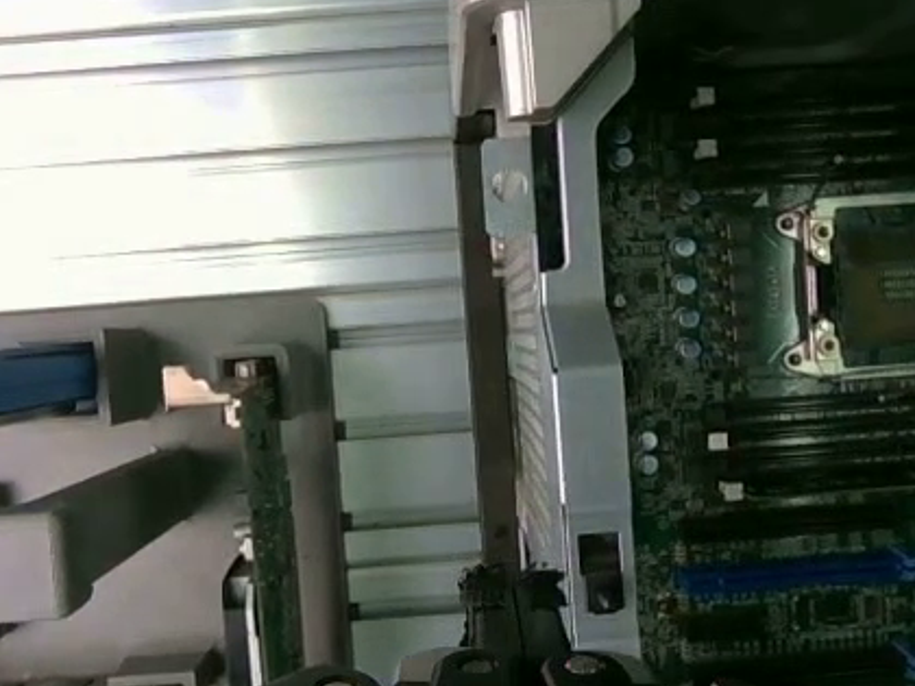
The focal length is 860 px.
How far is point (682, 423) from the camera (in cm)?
35.4
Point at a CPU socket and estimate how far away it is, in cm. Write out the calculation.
Position in the image: (898, 271)
Opposite edges: (895, 195), (904, 373)
Span in pixels = √((904 - 895)² + (373 - 195)²) = 178 px
Physical span ≈ 7.4 cm
Distance from the camera = focal length × physical span / span in pixels = 860 × 7.4 / 178 = 35.8 cm
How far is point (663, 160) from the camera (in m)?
0.35
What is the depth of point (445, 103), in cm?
36.6
